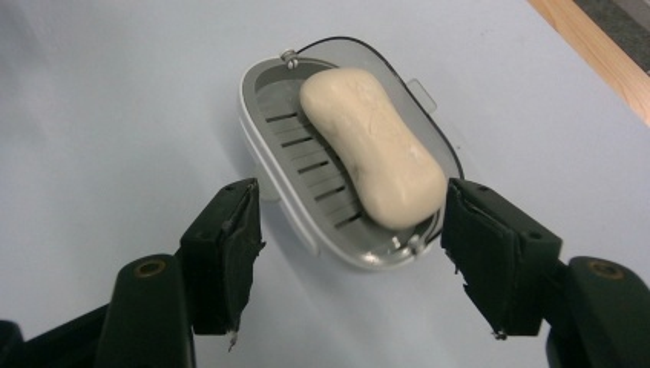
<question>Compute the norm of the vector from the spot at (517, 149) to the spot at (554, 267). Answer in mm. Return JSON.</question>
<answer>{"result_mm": 186}</answer>
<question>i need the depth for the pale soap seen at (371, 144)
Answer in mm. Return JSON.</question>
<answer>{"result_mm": 159}</answer>
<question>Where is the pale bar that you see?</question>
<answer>In the grey soap dish.</answer>
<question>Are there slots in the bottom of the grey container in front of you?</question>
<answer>Yes, the bottom of the grey container has several slots.</answer>
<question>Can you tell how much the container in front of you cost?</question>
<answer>No, I can't tell its price from the photo.</answer>
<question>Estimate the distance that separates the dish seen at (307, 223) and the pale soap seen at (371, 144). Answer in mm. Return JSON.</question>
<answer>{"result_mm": 49}</answer>
